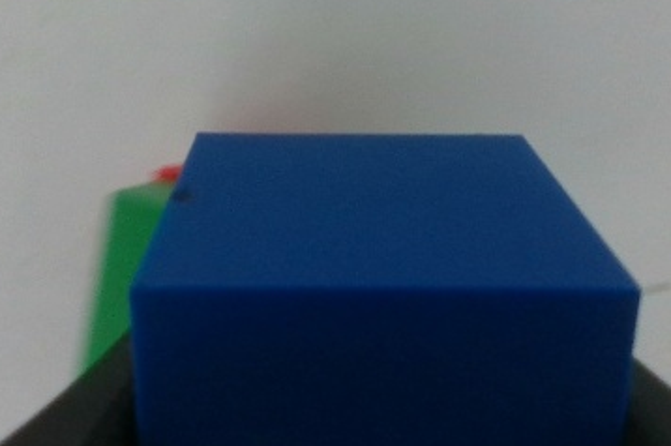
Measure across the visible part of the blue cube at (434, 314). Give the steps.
Actual size ≈ 5.2 cm
Edge pixels: (132, 314), (636, 314)
Size in the image = 636 - 132 = 504 px
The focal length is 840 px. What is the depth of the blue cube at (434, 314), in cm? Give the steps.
Distance from the camera = focal length · actual size / size in the image = 840 · 5.2 / 504 = 8.7 cm
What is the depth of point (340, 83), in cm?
28.4
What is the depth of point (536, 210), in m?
0.11
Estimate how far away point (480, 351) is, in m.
0.09
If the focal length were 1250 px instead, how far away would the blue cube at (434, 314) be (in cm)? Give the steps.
Distance from the camera = focal length · actual size / size in the image = 1250 · 5.2 / 504 = 12.9 cm
